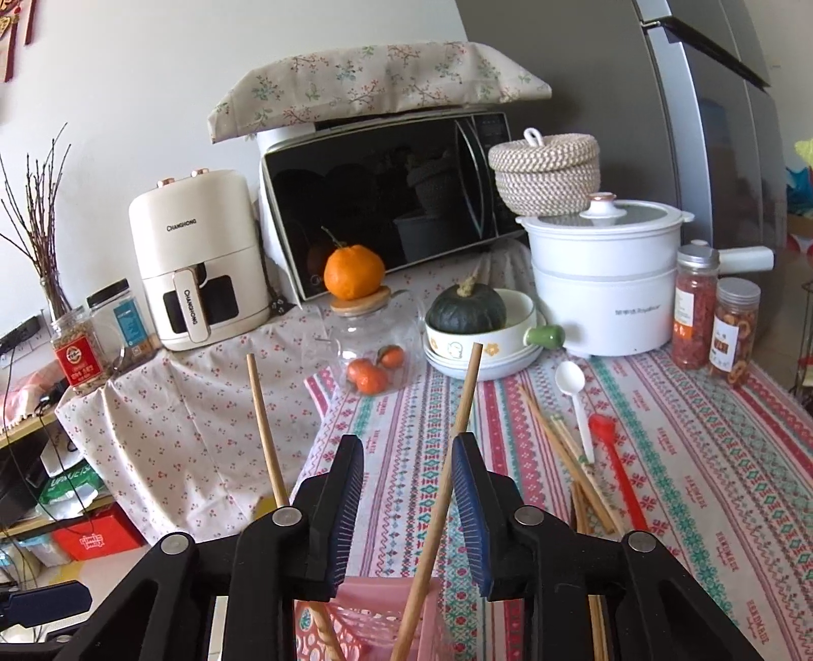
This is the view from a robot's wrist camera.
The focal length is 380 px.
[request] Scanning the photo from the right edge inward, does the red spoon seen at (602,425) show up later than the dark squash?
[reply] no
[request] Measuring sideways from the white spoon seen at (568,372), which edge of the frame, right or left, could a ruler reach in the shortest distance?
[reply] right
